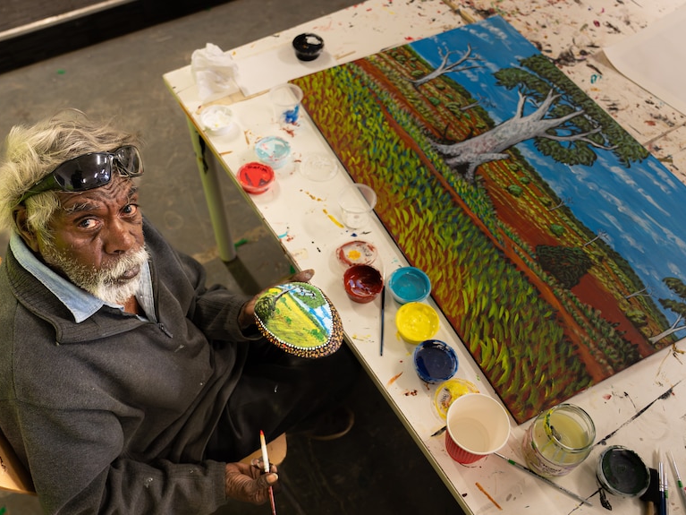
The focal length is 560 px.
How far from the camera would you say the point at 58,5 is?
3.16 m

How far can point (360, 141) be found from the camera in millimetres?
1690

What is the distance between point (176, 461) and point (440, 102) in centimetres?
131

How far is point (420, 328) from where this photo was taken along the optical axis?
137 cm

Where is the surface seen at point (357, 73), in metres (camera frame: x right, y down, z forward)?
(0.05, -0.60, 1.83)

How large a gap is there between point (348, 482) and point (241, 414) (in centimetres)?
71

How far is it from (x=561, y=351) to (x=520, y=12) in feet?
4.29

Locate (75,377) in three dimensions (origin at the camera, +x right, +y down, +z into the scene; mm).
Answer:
(-553, 248, 1145)

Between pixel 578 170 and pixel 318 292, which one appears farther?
pixel 578 170

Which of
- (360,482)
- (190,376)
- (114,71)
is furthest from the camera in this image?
(114,71)

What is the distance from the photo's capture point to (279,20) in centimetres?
340

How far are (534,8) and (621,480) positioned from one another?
5.33 feet

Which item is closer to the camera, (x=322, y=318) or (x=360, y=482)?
(x=322, y=318)

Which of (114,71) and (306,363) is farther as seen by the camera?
(114,71)

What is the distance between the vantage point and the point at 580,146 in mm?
1698

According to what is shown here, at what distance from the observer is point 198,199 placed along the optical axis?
2.74 meters

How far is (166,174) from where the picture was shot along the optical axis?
9.19 ft

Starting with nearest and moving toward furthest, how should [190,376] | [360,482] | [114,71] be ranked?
[190,376], [360,482], [114,71]

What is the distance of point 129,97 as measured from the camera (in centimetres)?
305

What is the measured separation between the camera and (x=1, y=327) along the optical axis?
3.71 feet

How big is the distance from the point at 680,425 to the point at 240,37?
9.69 feet

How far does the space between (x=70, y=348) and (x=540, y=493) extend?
3.36 ft

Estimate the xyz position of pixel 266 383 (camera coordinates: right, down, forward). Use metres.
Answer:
(-0.22, 0.36, 1.60)
